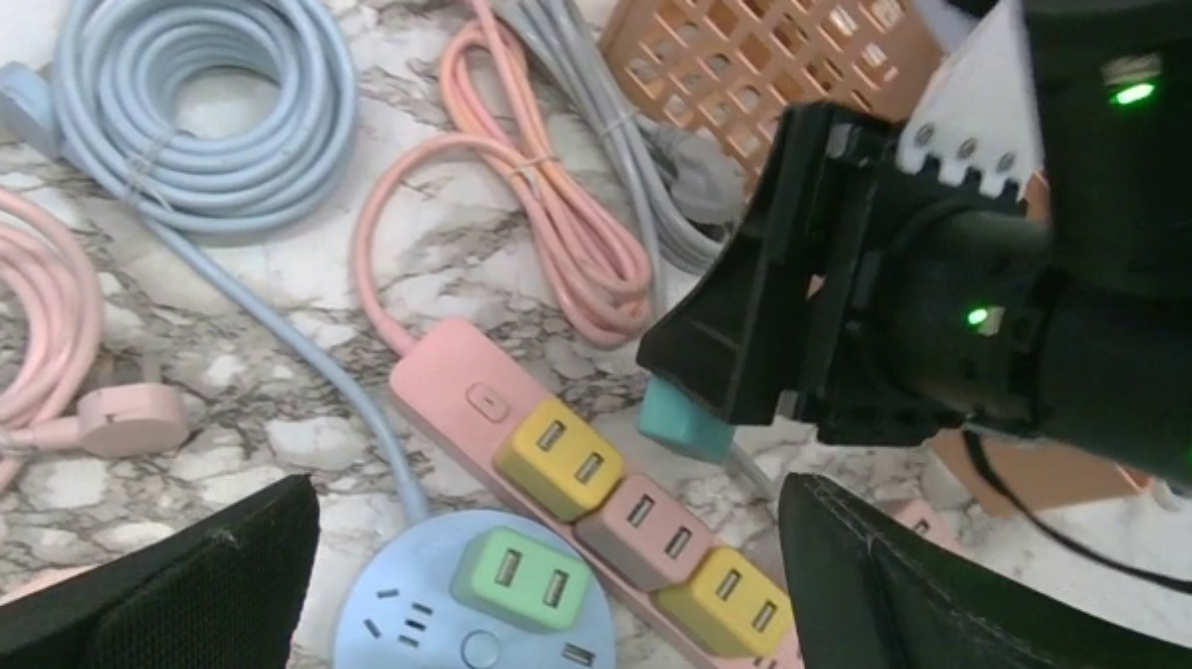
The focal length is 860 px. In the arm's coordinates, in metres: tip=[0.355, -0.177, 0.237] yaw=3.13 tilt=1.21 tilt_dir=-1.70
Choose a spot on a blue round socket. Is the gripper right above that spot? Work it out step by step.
Blue round socket: pixel (410, 632)
Going straight down, the gripper lands at: (416, 587)
Error right in the image ≈ -0.001 m
Error up in the image ≈ -0.017 m
Image right, in the arm's axes = (cos(yaw), sin(yaw)) = (cos(3.13), sin(3.13)) = (-1.000, 0.012)
Image up, in the arm's axes = (-sin(yaw), cos(yaw)) = (-0.012, -1.000)
Move = error right · image right + error up · image up = -0.001 · (-1.000, 0.012) + (-0.017) · (-0.012, -1.000) = (0.001, 0.017) m
Target = tip + move = (0.355, -0.177) + (0.001, 0.017) = (0.356, -0.160) m
Length of the move = √(0.001² + 0.017²) = 0.017 m
Lined up (within 0.02 m)? 0.017 < 0.02, so yes
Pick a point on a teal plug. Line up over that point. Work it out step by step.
Teal plug: pixel (678, 423)
Going straight down, the gripper lands at: (416, 587)
Error right in the image ≈ 0.087 m
Error up in the image ≈ 0.056 m
Image right, in the arm's axes = (cos(yaw), sin(yaw)) = (cos(3.13), sin(3.13)) = (-1.000, 0.012)
Image up, in the arm's axes = (-sin(yaw), cos(yaw)) = (-0.012, -1.000)
Move = error right · image right + error up · image up = 0.087 · (-1.000, 0.012) + 0.056 · (-0.012, -1.000) = (-0.088, -0.055) m
Target = tip + move = (0.355, -0.177) + (-0.088, -0.055) = (0.267, -0.232) m
Length of the move = √((-0.088)² + (-0.055)²) = 0.104 m
Lined up before moving (within 0.02 m)? 0.104 ≥ 0.02, so no
